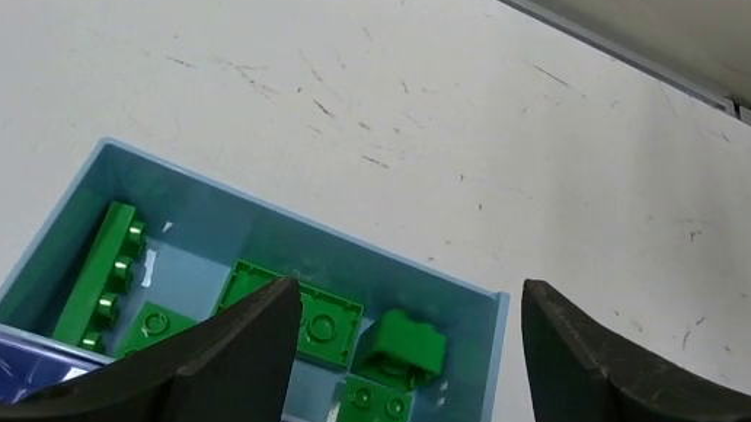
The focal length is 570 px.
(1) can u tell if the light blue bin at <204, 226> is left or right of gripper
Solution: left
(2) In which direction and by how much should the end effector translate sideways to align with the green brick at <373, 411>? [inches] Digits only. Use signs: + is left.
Solution: 0.7
(3) the depth at the green brick at <373, 411>? [inches] Digits only.
Solution: 9.8
(4) What's the approach-axis offset to the light blue bin at <204, 226> from the fingertips? [inches] Digits only.
Solution: 2.8
